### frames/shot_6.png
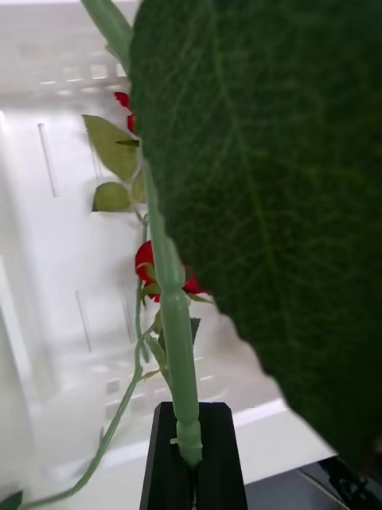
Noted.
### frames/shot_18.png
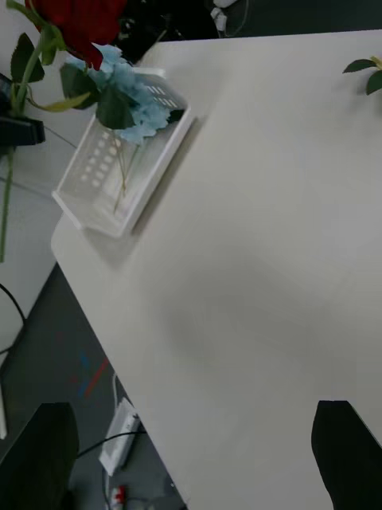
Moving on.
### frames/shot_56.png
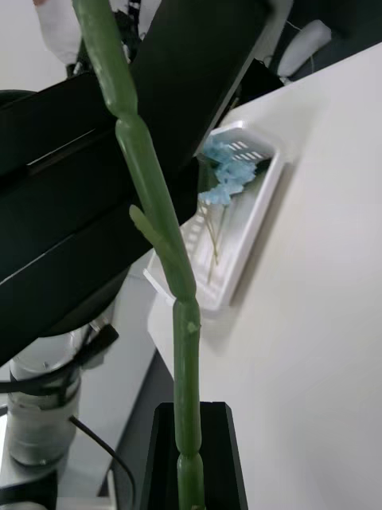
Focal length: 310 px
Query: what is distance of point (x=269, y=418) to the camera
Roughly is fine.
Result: ~447 millimeters.
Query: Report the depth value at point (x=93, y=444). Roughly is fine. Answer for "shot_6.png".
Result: ~269 millimeters.
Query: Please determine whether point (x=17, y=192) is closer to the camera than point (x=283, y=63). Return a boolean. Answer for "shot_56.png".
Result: True
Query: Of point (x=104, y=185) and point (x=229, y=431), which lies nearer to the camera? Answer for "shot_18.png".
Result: Point (x=229, y=431).
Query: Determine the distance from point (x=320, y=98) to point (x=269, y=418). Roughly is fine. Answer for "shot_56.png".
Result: ~552 millimeters.
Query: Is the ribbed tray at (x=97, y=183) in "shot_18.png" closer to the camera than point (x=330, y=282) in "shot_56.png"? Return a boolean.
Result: False
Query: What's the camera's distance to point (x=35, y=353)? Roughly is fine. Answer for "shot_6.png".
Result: ~329 millimeters.
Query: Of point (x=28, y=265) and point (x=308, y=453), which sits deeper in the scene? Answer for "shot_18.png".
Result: Point (x=28, y=265).
